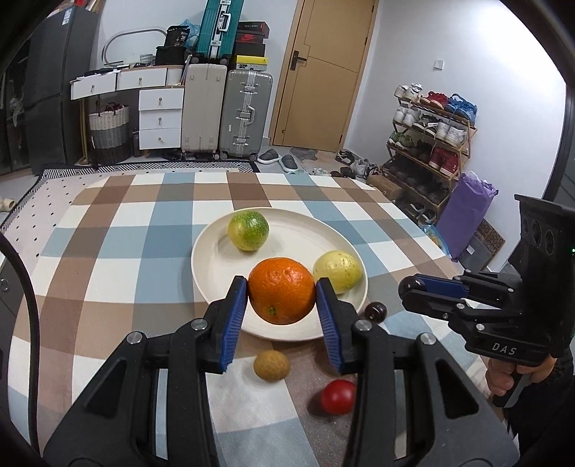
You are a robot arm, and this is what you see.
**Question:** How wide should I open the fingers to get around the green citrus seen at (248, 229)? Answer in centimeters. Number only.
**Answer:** 5.3

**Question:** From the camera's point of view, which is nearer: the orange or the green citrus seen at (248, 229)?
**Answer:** orange

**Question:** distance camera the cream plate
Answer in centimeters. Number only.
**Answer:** 34.9

